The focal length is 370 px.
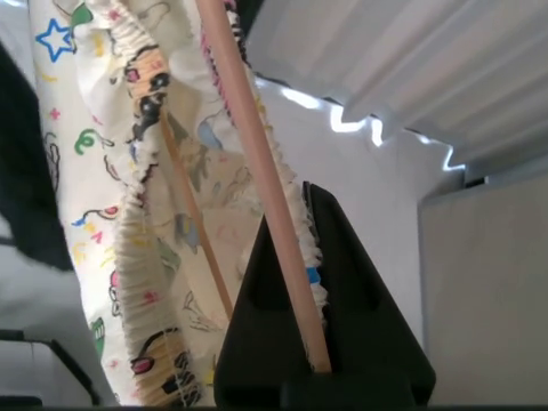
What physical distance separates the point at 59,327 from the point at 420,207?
4.322 ft

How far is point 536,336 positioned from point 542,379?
11.2 cm

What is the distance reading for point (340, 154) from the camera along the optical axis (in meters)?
1.406

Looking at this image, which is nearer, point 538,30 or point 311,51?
point 538,30

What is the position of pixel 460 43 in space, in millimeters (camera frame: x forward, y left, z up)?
(1021, -520, 450)

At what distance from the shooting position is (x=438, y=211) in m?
1.411

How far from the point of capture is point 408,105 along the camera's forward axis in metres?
1.322

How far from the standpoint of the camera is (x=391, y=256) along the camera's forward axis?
1.385 meters

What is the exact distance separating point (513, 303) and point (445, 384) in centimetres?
36.1

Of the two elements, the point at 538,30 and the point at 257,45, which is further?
the point at 257,45

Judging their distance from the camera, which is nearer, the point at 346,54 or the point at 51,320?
the point at 51,320

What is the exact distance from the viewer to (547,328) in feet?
3.330

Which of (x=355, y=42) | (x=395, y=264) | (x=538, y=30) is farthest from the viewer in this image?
(x=395, y=264)

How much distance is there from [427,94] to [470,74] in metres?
0.156

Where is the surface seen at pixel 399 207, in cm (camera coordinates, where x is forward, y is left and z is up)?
(145.6, -49.3, -0.7)

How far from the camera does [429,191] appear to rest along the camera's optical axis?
5.041ft

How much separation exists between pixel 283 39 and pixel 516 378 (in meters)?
1.220

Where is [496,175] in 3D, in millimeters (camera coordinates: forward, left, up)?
(1351, -817, 111)

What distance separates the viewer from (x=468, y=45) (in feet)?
3.355

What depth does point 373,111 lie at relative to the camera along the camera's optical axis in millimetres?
1395

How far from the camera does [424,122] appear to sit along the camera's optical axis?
1.486 m

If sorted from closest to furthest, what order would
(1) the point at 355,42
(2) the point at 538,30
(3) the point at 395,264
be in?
(2) the point at 538,30 < (1) the point at 355,42 < (3) the point at 395,264

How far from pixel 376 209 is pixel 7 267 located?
1.196 meters
